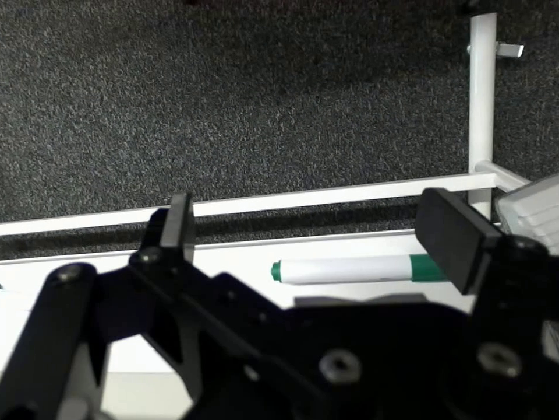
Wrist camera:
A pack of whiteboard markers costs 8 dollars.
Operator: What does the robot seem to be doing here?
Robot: Reaching to pick up a marker
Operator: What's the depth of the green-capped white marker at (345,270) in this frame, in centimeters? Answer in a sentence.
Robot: The camera is 28.2 centimeters from the green-capped white marker at (345,270).
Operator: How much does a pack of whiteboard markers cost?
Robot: A pack of whiteboard markers costs 8 dollars.
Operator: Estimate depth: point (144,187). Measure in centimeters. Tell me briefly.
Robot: Maybe 102.3 centimeters.
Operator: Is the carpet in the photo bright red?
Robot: No, the carpet is dark grey.
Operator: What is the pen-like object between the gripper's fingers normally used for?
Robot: Writing or drawing
